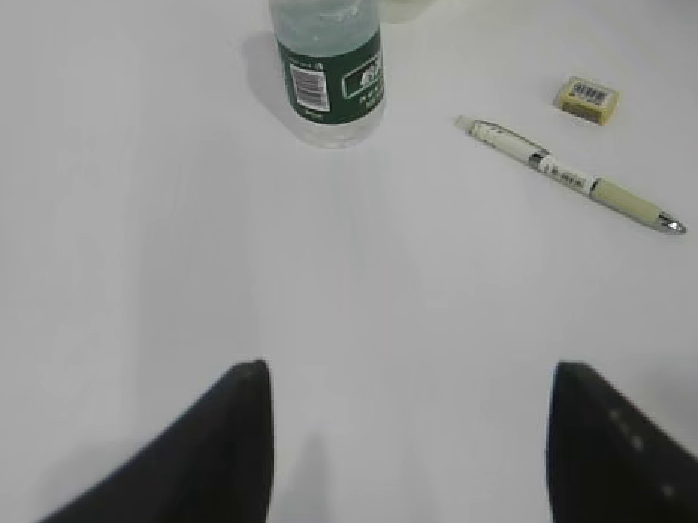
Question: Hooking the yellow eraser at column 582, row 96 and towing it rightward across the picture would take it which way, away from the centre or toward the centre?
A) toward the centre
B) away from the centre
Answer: B

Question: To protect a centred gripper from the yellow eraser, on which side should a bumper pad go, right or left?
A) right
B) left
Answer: A

